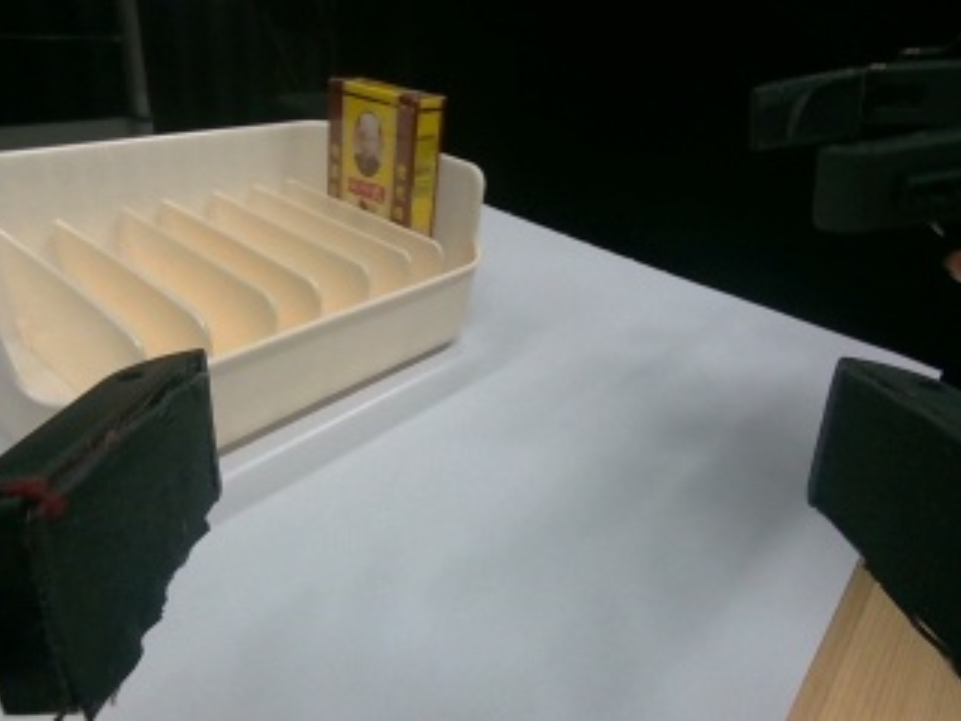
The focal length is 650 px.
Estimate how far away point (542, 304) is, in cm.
42.4
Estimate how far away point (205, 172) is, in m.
0.348
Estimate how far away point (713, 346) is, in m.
0.401
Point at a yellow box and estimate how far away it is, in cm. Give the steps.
Pixel: (385, 115)
Opposite edges: (377, 210), (389, 84)
Span in pixels = sqrt((389 - 377)^2 + (210 - 84)^2) = 127 px
Physical span ≈ 6.2 cm
Distance from the camera = focal length * physical span / span in pixels = 650 * 6.2 / 127 = 31.7 cm
